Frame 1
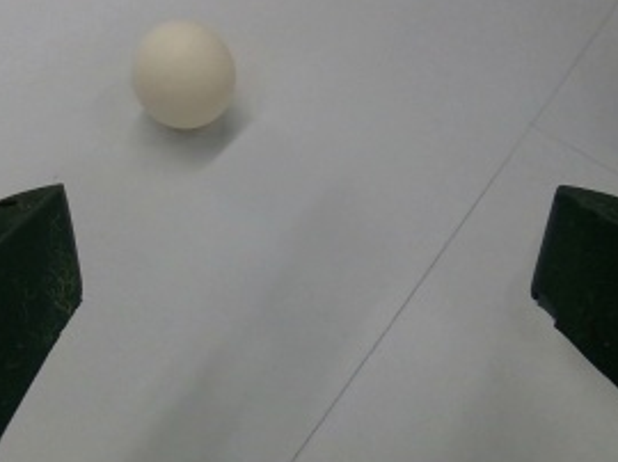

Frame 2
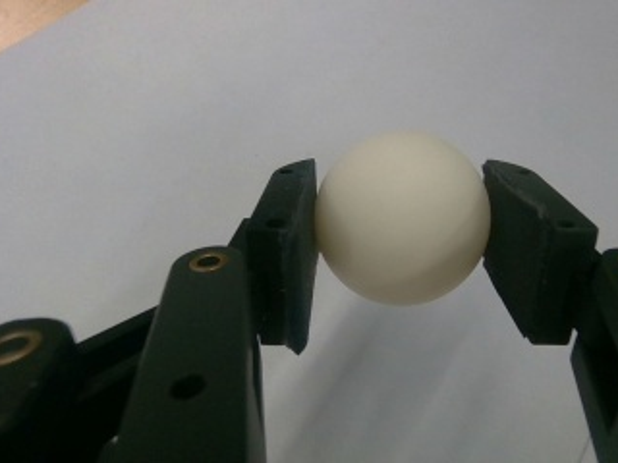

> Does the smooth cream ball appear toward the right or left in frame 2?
right
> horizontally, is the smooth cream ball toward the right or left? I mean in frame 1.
left
